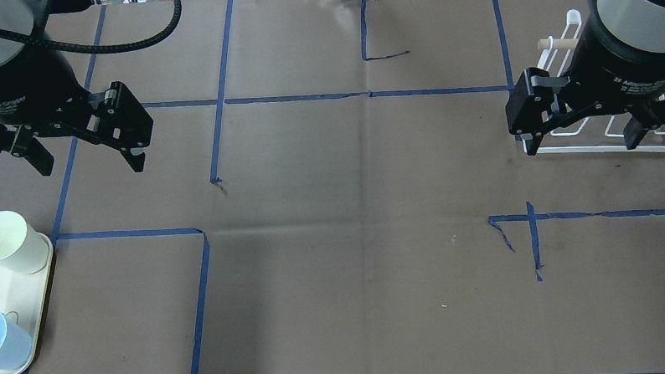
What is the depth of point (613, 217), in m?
0.866
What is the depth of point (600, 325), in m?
0.800
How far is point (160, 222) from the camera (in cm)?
90.6
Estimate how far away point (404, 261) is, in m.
0.858
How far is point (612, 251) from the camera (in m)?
0.844
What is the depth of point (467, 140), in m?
0.938
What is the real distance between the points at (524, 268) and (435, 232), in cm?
13.8
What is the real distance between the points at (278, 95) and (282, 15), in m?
0.183
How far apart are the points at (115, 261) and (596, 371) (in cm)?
70.5
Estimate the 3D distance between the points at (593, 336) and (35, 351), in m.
0.776
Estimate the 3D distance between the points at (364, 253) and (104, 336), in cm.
39.1
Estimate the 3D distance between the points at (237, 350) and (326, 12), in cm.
62.8
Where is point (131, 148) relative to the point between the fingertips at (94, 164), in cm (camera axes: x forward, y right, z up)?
-3.6, 5.0, 1.0
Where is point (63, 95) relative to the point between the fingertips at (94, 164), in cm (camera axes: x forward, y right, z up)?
-11.5, 2.7, 4.0
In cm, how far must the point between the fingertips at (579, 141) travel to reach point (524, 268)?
32.0
